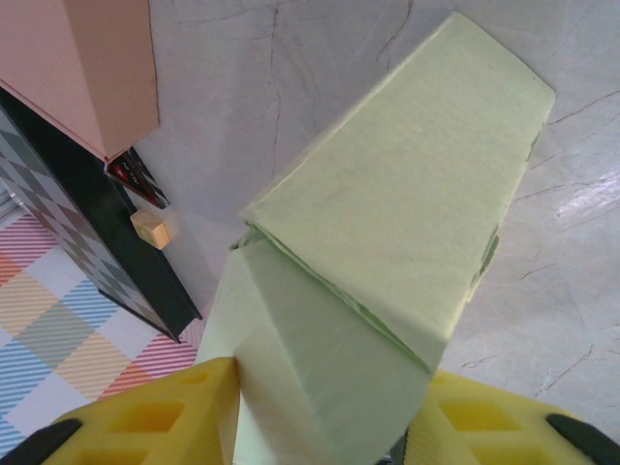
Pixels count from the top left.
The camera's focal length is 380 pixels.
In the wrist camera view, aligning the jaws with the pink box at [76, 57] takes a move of 10 centimeters to the left and 7 centimeters up.
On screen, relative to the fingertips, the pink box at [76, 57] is higher.
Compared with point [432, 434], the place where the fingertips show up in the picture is higher.
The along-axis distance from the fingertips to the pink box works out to 12 centimeters.
